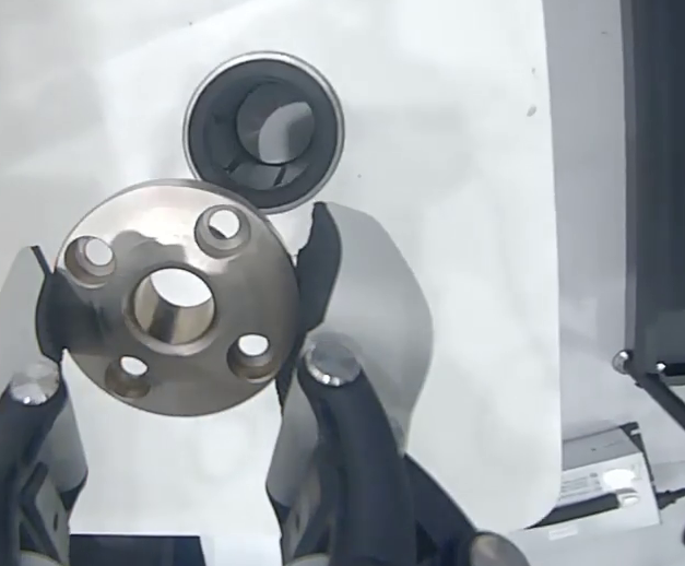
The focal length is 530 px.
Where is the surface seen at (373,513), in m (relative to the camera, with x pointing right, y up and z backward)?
(0.004, -0.030, -0.072)

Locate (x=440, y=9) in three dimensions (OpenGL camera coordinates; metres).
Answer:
(0.038, 0.107, -0.211)

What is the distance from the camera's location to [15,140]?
22.0 cm

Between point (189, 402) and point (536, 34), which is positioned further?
point (536, 34)

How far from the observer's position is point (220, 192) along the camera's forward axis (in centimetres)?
10.4

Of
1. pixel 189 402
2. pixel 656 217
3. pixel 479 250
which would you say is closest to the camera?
pixel 189 402

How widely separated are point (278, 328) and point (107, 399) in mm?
204

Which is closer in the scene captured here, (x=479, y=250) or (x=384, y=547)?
(x=384, y=547)

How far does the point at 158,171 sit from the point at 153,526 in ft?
0.708

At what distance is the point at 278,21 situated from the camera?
0.687ft

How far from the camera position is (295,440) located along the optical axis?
8.9 cm

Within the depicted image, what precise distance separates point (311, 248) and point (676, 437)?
3.437 ft

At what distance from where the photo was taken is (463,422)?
277mm

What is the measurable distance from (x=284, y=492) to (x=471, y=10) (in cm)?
19.5

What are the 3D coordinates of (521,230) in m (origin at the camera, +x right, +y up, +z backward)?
(0.073, 0.023, -0.244)

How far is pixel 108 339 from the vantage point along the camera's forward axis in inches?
4.16

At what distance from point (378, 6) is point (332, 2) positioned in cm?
1.8

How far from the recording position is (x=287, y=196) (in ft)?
0.547

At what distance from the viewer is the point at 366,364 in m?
0.091

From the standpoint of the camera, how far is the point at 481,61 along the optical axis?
0.219m

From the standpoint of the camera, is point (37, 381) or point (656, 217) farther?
point (656, 217)

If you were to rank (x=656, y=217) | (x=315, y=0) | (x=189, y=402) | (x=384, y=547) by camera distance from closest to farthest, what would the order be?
1. (x=384, y=547)
2. (x=189, y=402)
3. (x=315, y=0)
4. (x=656, y=217)

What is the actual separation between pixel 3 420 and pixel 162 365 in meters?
0.040
